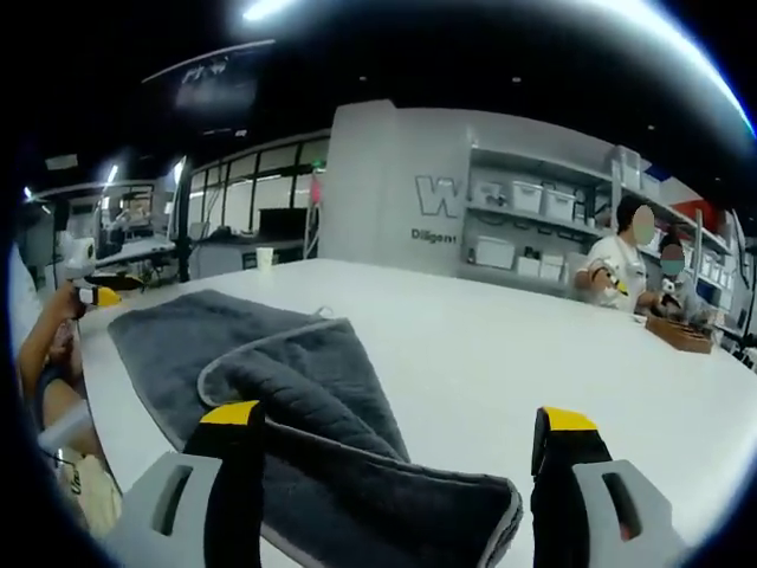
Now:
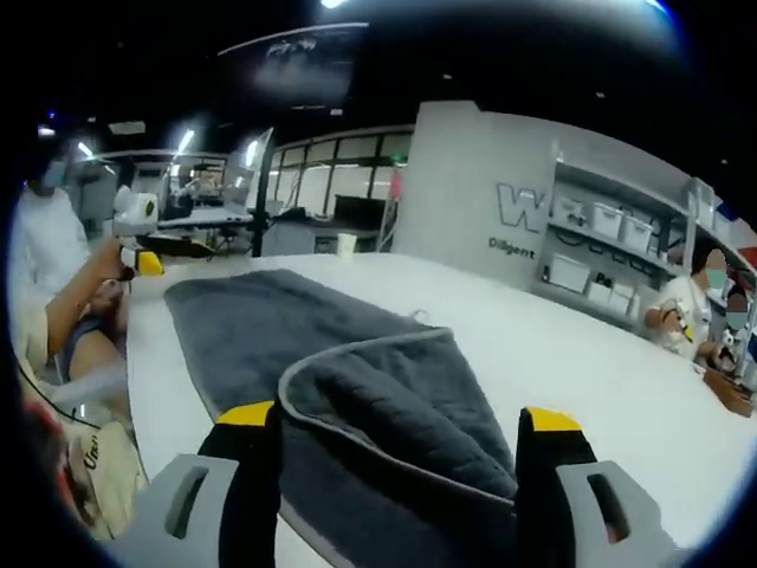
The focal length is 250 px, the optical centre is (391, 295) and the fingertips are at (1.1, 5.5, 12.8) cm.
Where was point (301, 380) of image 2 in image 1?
[214, 377]
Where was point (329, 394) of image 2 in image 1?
[238, 387]
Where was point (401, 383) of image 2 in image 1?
[297, 371]
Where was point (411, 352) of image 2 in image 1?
[307, 343]
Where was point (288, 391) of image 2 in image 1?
[205, 387]
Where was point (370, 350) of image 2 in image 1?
[270, 346]
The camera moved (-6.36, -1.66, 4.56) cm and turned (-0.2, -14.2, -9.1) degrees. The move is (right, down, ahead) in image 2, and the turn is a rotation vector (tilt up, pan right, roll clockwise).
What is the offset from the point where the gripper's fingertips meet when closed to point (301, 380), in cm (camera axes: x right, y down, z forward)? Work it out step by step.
In image 1: (214, 377)
Lens distortion: too large to triangulate
Depth by eye ≈ 20.7 cm
Right of the camera ≈ -8.2 cm
Down from the camera ≈ 7.7 cm
Offset = (right, down, depth) - fingertips = (-8.2, 7.7, 20.7) - (1.1, 5.5, 12.8) = (-9.3, 2.2, 7.9) cm
Is that point where the fingertips would close? no
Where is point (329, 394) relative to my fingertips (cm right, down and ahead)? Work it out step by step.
In image 1: (238, 387)
Lens distortion: too large to triangulate
Depth by eye ≈ 19.6 cm
Right of the camera ≈ -5.3 cm
Down from the camera ≈ 8.5 cm
Offset = (right, down, depth) - fingertips = (-5.3, 8.5, 19.6) - (1.1, 5.5, 12.8) = (-6.4, 3.0, 6.8) cm
Is that point where the fingertips would close? no
